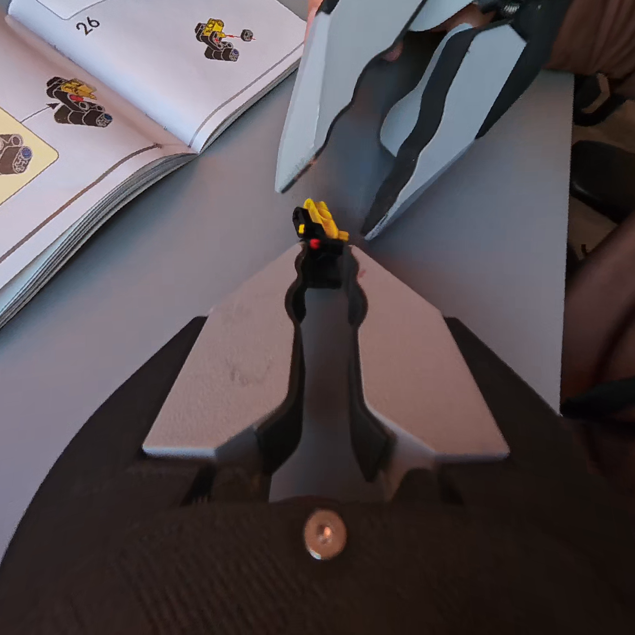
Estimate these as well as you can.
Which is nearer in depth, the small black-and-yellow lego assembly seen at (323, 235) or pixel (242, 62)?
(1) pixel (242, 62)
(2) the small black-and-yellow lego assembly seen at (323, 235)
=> 2
